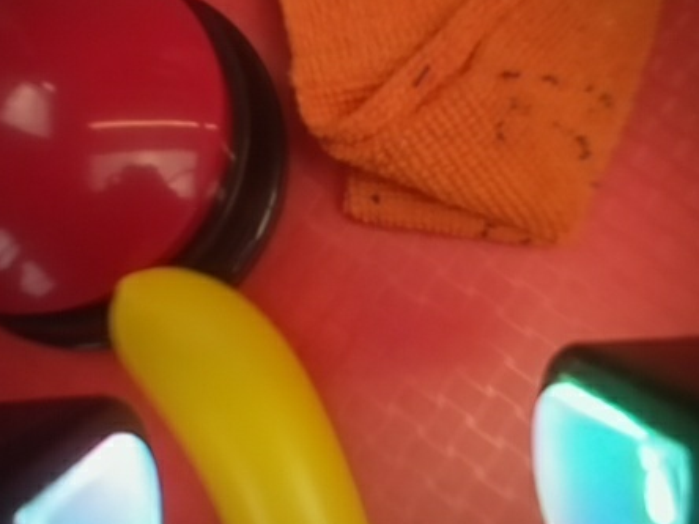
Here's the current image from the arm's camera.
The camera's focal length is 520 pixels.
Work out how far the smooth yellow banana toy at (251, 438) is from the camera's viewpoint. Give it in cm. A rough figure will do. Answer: 9 cm
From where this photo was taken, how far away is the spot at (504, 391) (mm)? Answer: 119 mm
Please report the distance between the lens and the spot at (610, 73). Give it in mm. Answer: 107 mm
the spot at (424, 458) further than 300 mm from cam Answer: No
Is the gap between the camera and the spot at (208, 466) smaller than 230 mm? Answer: Yes
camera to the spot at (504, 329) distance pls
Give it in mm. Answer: 120 mm
